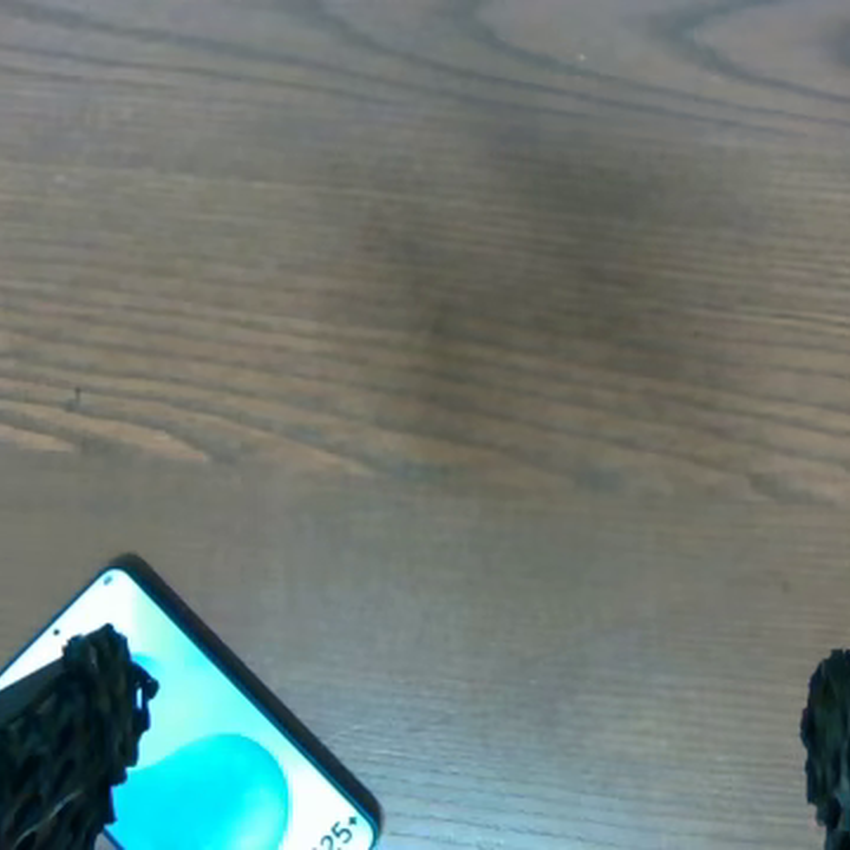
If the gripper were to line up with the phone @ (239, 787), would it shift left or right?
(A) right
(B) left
B
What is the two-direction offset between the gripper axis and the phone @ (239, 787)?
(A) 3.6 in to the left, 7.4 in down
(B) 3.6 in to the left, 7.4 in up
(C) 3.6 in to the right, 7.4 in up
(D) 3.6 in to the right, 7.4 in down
A
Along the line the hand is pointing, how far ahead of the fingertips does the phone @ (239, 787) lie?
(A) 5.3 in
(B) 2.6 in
A
